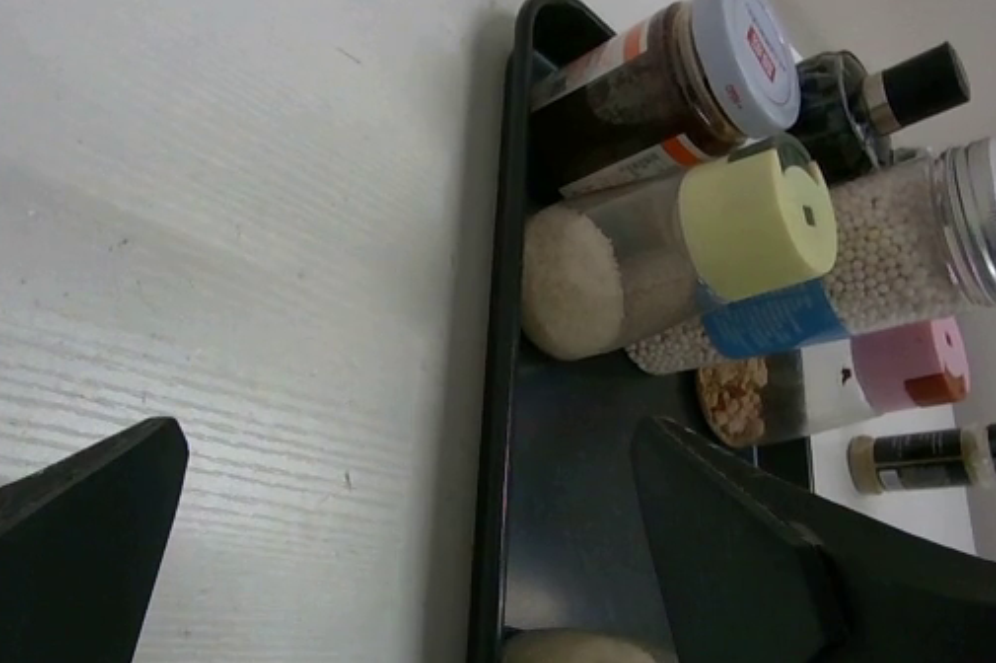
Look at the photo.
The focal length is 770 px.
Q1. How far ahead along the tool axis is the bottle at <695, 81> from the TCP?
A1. Approximately 165 millimeters.

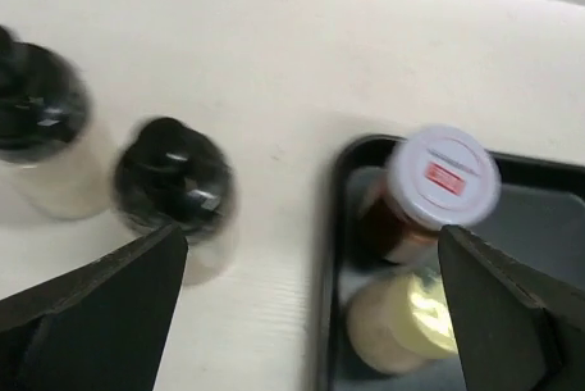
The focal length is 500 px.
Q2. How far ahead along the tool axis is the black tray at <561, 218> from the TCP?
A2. Approximately 147 millimeters.

